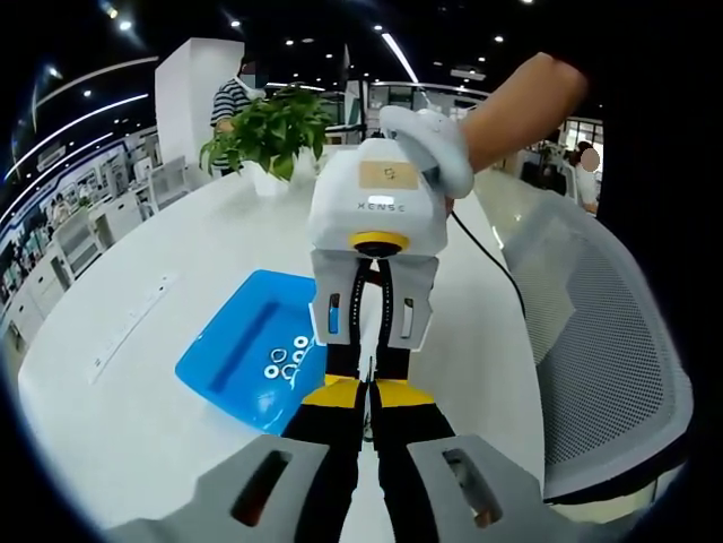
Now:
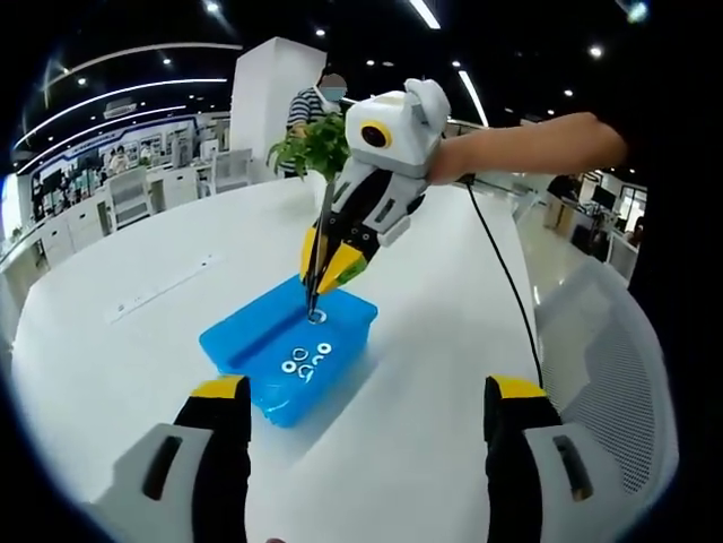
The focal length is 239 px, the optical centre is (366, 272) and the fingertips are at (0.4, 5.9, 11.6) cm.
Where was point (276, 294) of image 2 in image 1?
[238, 298]
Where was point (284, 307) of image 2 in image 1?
[249, 309]
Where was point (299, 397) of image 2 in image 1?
[290, 402]
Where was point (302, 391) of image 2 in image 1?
[291, 395]
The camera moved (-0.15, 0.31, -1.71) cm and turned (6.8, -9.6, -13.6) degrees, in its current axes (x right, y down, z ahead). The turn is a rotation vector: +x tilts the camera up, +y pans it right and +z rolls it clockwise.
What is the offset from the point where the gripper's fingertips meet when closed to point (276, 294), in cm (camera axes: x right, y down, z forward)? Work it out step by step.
Match in image 1: (238, 298)
Lens distortion: too large to triangulate
Estimated depth: about 28.1 cm
Right of the camera: about -11.2 cm
Down from the camera: about 2.8 cm
From the fingertips = (right, down, depth) - fingertips = (-11.2, 2.8, 28.1) - (0.4, 5.9, 11.6) = (-11.6, -3.1, 16.5) cm
Between the fingers? no
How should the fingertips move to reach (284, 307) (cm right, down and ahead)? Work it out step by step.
Match in image 1: (249, 309)
Lens distortion: small
With the camera's turn undone = (249, 309) rotated by (-6.8, 9.6, 13.6) degrees = (285, 312)
Parallax in y = 312 - 307 = 5 px, too small to triangulate
Estimated depth: about 29.7 cm
Right of the camera: about -10.8 cm
Down from the camera: about 4.5 cm
From the fingertips = (right, down, depth) - fingertips = (-10.8, 4.5, 29.7) - (0.4, 5.9, 11.6) = (-11.2, -1.4, 18.1) cm
Between the fingers? no
